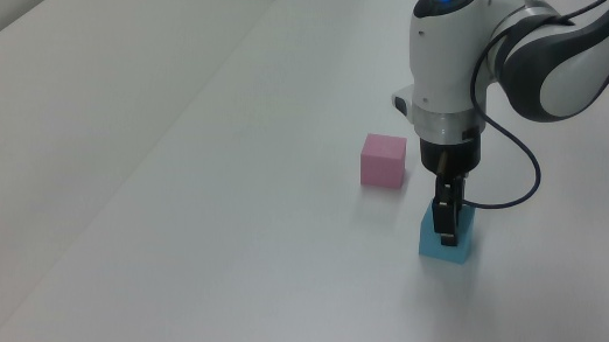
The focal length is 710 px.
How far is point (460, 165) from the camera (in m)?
0.887
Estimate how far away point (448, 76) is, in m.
0.803
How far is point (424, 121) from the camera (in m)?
0.861
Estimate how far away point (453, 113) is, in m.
0.833
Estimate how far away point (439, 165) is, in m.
0.894
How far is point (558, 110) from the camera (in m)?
0.740
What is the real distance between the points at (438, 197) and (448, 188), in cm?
3.2
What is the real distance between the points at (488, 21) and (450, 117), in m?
0.117
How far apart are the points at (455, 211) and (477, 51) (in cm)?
23.5
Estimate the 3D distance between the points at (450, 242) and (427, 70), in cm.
26.7
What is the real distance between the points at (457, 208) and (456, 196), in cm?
1.5
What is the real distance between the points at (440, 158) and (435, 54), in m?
0.153
